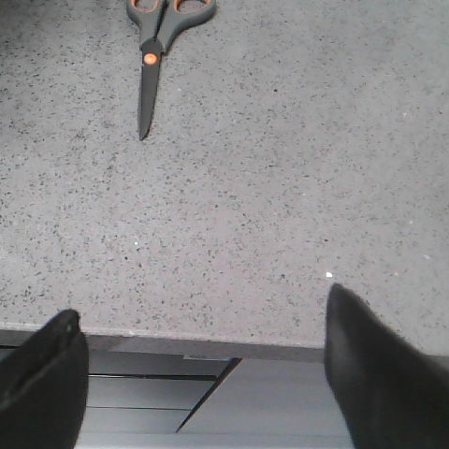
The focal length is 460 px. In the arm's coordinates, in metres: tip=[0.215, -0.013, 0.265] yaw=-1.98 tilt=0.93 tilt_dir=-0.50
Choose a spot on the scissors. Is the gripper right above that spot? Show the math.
Scissors: at (160, 22)
Going straight down, the gripper lands at: (176, 431)
Error right in the picture ≈ -0.022 m
Error up in the picture ≈ 0.327 m
Picture right, in the arm's axes = (cos(yaw), sin(yaw)) = (cos(-1.98), sin(-1.98)) = (-0.398, -0.917)
Picture up, in the arm's axes = (-sin(yaw), cos(yaw)) = (0.917, -0.398)
Move = error right * picture right + error up * picture up = -0.022 * (-0.398, -0.917) + 0.327 * (0.917, -0.398) = (0.309, -0.110) m
Target = tip + move = (0.215, -0.013) + (0.309, -0.110) = (0.524, -0.123) m
Length of the move = sqrt(0.309^2 + (-0.110)^2) = 0.328 m
Lined up (within 0.02 m)? 0.328 >= 0.02, so no
